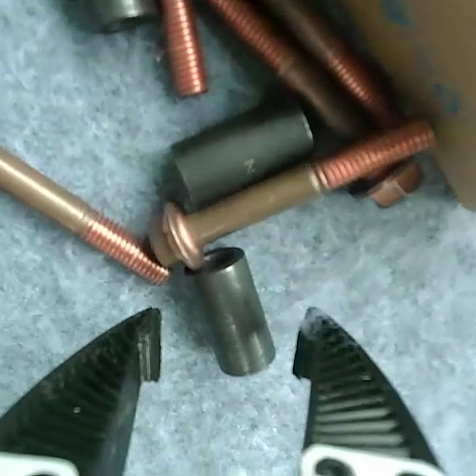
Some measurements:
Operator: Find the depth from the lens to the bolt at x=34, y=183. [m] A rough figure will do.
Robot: Approximately 0.12 m.
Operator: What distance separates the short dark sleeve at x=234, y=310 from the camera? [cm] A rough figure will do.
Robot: Its depth is about 12 cm.
